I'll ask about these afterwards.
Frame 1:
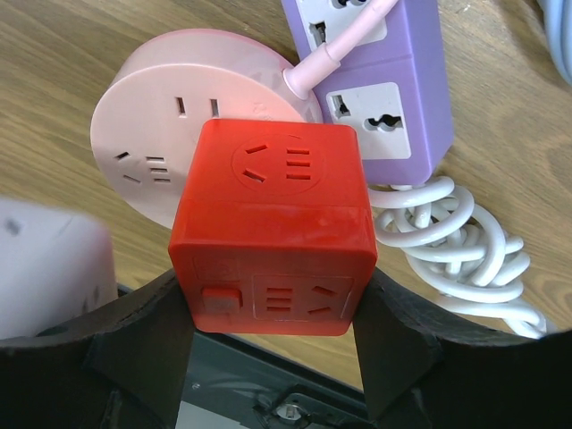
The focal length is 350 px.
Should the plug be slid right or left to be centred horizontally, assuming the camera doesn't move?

Left.

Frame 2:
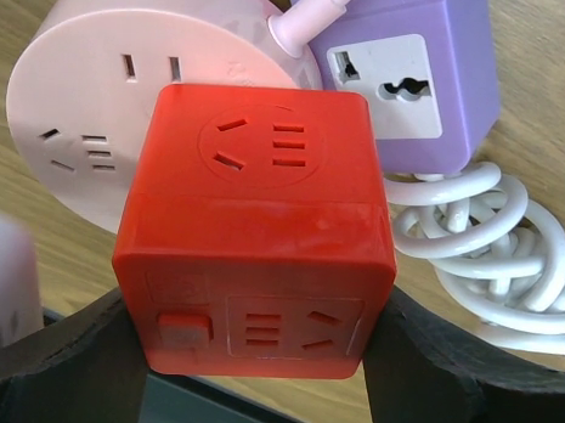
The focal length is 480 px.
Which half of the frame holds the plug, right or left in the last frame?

Right.

